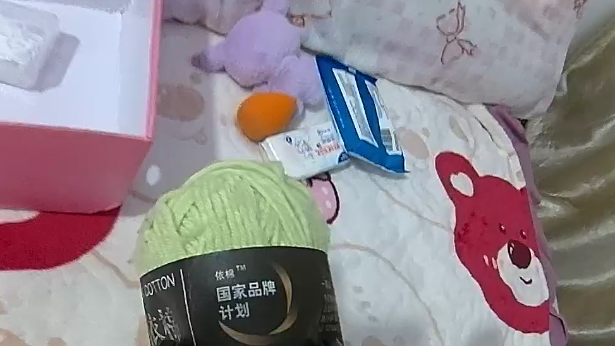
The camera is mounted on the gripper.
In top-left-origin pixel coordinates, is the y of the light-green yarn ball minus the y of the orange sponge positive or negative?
positive

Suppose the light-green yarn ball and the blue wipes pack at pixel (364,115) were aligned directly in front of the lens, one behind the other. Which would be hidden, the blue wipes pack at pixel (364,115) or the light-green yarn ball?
the blue wipes pack

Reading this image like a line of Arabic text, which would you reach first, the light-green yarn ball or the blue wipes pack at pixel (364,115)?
the blue wipes pack

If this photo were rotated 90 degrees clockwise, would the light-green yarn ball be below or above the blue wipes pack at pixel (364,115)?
above

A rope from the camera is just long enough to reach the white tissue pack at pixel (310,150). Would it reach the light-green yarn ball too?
yes

